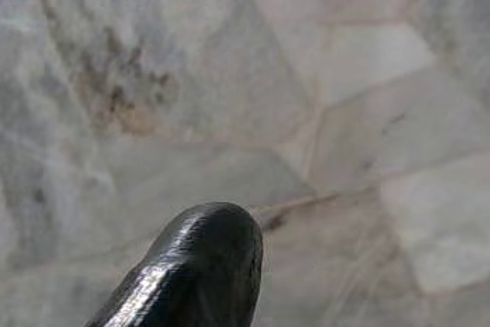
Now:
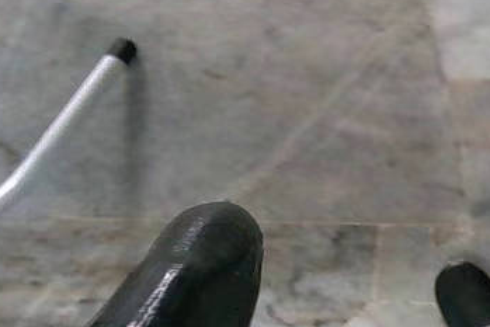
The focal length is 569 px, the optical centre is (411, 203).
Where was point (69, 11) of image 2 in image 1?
[86, 291]
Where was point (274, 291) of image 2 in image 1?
out of view
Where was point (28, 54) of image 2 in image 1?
out of view
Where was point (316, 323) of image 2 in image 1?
out of view
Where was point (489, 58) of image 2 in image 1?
[459, 265]
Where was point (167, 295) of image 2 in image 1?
on the gripper
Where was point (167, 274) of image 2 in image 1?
on the gripper
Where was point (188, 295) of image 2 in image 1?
on the gripper
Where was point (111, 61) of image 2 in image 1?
out of view
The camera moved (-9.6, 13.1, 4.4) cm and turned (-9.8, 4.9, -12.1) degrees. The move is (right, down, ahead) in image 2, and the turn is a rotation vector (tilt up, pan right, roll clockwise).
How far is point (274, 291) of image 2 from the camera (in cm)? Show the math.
Match in image 1: out of view, so can't triangulate
Depth by eye ≈ 68.2 cm
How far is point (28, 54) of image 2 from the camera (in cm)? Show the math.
Match in image 1: out of view, so can't triangulate
Depth by eye ≈ 72.6 cm
